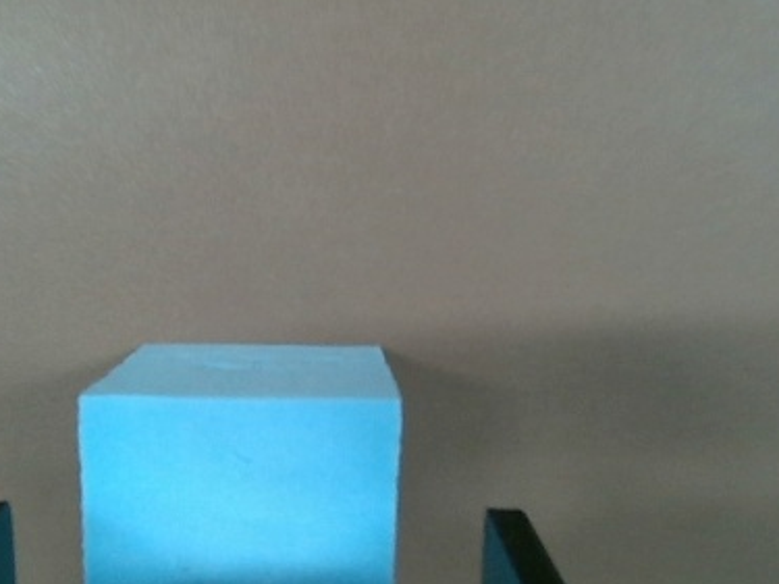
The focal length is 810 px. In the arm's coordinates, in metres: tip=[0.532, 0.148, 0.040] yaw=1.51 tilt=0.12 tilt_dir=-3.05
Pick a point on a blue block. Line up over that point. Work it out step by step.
Blue block: at (237, 545)
Where the gripper would land: (255, 526)
Error right in the image ~ -0.002 m
Error up in the image ~ 0.003 m
Image right, in the arm's axes = (cos(yaw), sin(yaw)) = (cos(1.51), sin(1.51)) = (0.061, 0.998)
Image up, in the arm's axes = (-sin(yaw), cos(yaw)) = (-0.998, 0.061)
Move = error right * image right + error up * image up = -0.002 * (0.061, 0.998) + 0.003 * (-0.998, 0.061) = (-0.003, -0.002) m
New position = tip + move = (0.532, 0.148) + (-0.003, -0.002) = (0.529, 0.146) m
Length of the move = sqrt((-0.003)**2 + (-0.002)**2) = 0.004 m
Lined up before moving (within 0.02 m)? 0.004 < 0.02, so yes
